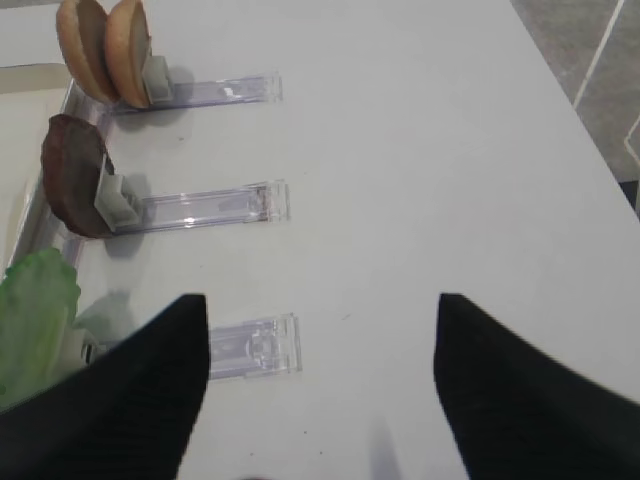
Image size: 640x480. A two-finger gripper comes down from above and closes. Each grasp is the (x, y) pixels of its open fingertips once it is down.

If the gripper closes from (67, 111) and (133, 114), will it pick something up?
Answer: No

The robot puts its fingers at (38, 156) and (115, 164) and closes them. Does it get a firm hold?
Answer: Yes

